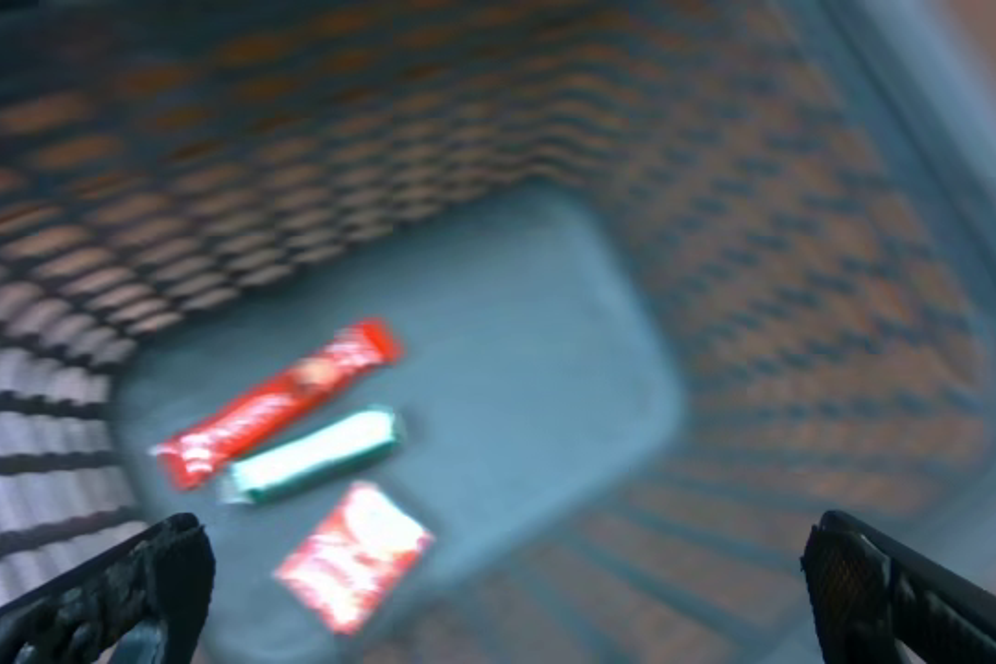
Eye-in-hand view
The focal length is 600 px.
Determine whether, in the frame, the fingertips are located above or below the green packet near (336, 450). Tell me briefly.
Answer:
In the frame, the fingertips are below the green packet near (336, 450).
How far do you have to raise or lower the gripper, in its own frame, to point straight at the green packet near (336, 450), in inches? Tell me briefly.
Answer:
Go 5.9 inches down.
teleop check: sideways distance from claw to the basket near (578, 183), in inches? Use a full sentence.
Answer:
Centering the tool tip on the basket near (578, 183) calls for a sideways translation of 1.8 inches right.
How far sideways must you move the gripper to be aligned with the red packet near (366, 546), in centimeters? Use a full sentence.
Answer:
The lateral move that lines the hand up with the red packet near (366, 546) is 8.9 centimeters left.
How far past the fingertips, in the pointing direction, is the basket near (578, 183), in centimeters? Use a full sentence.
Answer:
Depth-wise, along the approach, the basket near (578, 183) lies in front of the fingers by 36.8 centimeters.
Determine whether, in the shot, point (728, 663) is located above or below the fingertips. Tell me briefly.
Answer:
In the shot, point (728, 663) is below the fingertips.
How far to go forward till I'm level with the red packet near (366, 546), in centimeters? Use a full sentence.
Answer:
The axial distance from the jaws to the red packet near (366, 546) is 19.7 centimeters.
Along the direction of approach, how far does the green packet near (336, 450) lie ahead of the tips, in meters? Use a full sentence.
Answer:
The approach-axis offset between the TCP and the green packet near (336, 450) is 0.222 meters.
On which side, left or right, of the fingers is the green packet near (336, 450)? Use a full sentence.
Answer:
With the gripper as reference, the green packet near (336, 450) sits to the left.
